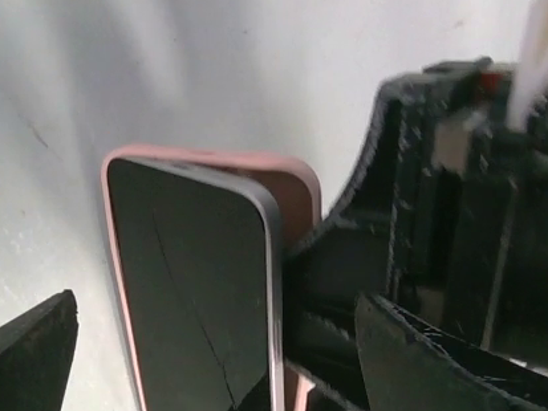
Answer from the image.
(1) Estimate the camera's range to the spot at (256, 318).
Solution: Around 17.0 cm
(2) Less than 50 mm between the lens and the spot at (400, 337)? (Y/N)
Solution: N
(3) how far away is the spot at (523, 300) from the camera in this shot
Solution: Around 12.7 cm
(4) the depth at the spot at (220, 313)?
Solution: Around 18.0 cm
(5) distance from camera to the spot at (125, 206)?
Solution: Around 18.8 cm
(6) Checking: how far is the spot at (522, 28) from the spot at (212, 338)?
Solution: Around 28.2 cm
